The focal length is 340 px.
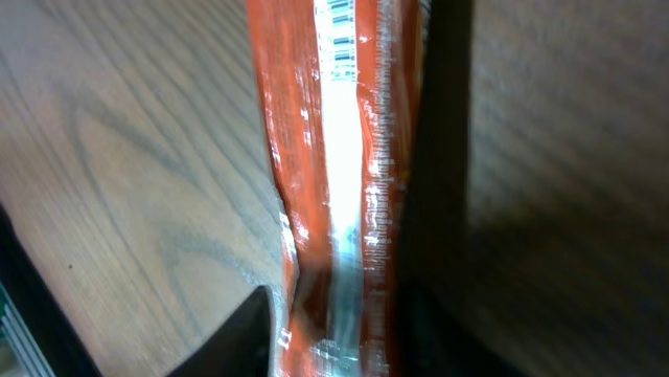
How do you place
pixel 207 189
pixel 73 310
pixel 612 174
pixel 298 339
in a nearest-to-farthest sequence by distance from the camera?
1. pixel 612 174
2. pixel 298 339
3. pixel 207 189
4. pixel 73 310

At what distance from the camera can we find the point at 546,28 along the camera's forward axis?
6.7 centimetres

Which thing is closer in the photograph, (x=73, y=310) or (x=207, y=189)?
(x=207, y=189)

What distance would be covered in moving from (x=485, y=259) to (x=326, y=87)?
2.21 inches

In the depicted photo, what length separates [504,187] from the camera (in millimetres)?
77

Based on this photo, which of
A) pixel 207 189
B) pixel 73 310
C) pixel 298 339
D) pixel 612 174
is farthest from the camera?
pixel 73 310

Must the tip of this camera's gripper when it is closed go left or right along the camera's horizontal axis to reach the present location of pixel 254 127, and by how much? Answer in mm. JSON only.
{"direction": "left", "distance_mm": 25}

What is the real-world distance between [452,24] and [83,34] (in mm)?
166

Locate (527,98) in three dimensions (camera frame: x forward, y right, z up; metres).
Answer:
(0.071, 0.042, 0.019)

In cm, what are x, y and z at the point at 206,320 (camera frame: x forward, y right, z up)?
(15.3, -5.7, -6.1)

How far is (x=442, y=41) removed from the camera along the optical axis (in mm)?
77

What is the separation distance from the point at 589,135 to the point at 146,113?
0.497 feet

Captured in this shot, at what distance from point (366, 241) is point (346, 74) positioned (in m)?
0.038

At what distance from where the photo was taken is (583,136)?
0.222ft

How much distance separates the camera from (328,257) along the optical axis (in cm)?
8.3

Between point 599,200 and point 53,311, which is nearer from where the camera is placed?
point 599,200

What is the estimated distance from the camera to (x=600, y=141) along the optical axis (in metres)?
0.067

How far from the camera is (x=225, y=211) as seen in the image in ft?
0.425

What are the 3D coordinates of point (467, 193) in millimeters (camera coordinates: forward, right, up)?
(82, 33, -1)

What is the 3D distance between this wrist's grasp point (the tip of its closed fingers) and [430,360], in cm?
3.1

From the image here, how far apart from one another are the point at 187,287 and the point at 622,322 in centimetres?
15.4

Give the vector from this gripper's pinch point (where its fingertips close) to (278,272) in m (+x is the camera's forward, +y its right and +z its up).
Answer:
(0.027, -0.019, 0.004)

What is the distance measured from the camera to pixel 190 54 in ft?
0.397

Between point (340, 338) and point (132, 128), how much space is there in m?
0.130

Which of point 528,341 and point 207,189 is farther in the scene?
point 207,189

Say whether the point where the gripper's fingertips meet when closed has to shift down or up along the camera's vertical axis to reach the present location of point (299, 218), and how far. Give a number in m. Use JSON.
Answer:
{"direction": "up", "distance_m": 0.027}

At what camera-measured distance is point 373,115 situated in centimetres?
7.3
